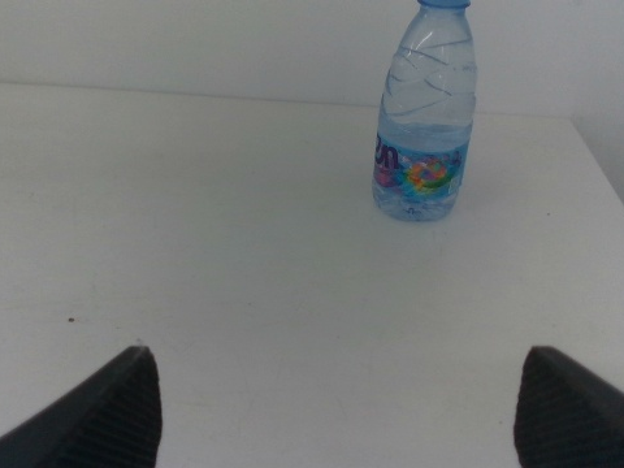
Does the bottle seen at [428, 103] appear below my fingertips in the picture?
no
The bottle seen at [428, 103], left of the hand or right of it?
right
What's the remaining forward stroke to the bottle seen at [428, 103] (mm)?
292
